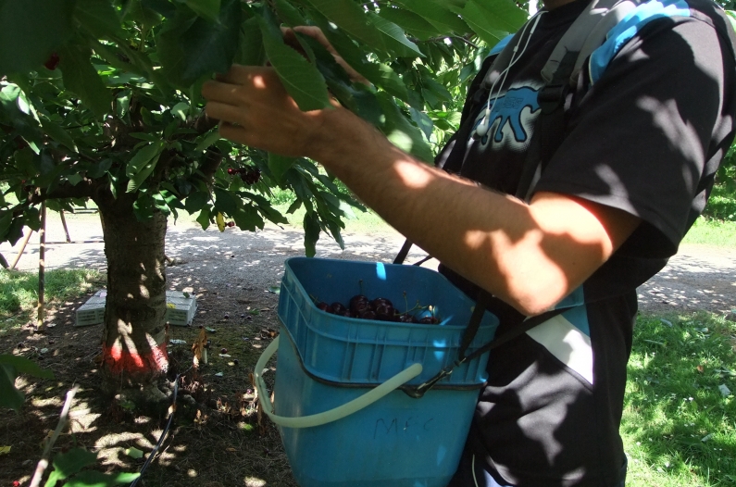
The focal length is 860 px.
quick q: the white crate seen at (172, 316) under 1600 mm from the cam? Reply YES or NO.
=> NO
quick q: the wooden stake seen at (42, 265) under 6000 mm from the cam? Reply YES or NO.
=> YES
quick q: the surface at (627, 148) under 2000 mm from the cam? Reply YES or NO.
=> YES
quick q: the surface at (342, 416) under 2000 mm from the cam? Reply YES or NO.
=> YES
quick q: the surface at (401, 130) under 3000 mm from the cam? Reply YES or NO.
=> YES
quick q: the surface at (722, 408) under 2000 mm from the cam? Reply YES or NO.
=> NO
